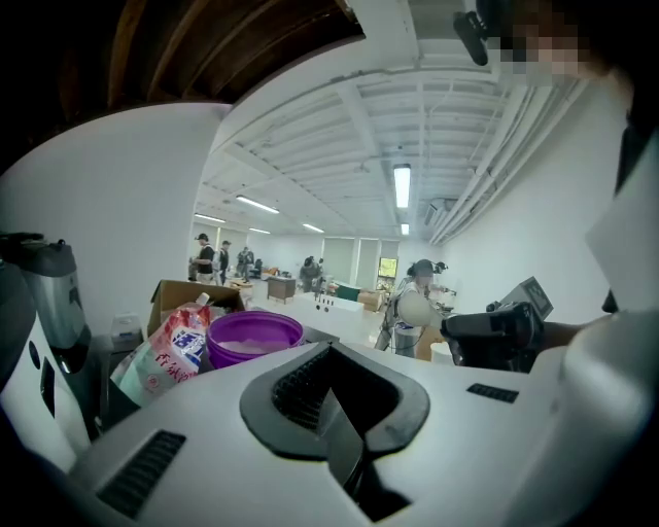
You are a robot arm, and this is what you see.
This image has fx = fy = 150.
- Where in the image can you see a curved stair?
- not in the image
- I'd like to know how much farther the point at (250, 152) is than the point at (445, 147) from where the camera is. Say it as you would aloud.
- fifty-eight centimetres
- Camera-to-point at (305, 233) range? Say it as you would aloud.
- four hundred eighty-two centimetres
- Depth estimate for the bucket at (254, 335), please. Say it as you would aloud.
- thirty-one centimetres
